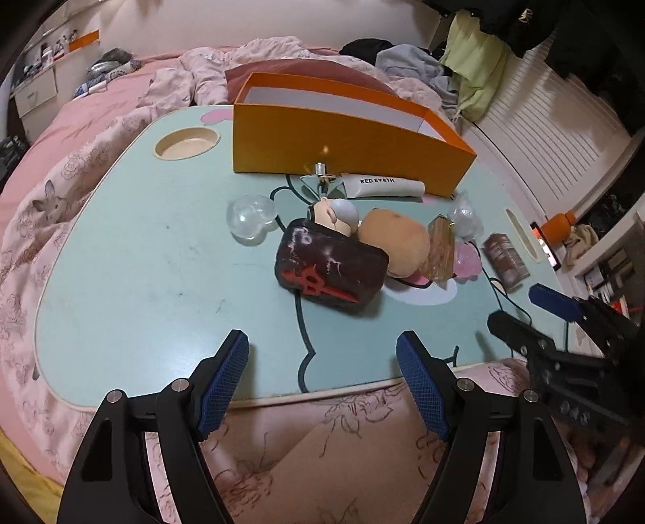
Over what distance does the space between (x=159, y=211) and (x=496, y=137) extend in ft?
3.483

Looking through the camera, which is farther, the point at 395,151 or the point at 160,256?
the point at 395,151

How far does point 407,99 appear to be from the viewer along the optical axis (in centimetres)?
69.2

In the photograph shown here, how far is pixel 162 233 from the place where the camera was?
158 mm

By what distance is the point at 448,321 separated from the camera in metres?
0.168

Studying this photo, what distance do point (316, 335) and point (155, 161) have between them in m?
0.236

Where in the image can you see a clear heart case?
[252,219]

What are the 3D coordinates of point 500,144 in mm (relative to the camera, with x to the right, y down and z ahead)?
(682, -474, 664)

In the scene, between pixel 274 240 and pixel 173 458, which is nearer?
pixel 173 458

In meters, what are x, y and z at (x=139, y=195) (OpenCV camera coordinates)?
(-0.164, -0.067, 0.173)

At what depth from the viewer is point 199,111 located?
0.271m

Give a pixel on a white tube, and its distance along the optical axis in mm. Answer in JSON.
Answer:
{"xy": [384, 187], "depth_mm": 218}

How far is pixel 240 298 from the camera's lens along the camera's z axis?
146 millimetres

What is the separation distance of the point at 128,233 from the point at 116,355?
0.097m

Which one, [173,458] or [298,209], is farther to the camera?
[298,209]

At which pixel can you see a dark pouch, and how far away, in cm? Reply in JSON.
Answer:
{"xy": [329, 271], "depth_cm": 12.7}

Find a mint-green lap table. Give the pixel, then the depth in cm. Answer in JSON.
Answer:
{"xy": [153, 258], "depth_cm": 14.6}

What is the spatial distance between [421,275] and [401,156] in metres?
0.112

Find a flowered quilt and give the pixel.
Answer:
(48, 201)

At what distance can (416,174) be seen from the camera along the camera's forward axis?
8.90 inches

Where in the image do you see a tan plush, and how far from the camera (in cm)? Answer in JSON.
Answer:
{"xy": [393, 241], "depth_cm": 15.7}

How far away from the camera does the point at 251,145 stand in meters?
0.185

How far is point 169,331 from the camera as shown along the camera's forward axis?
0.407ft
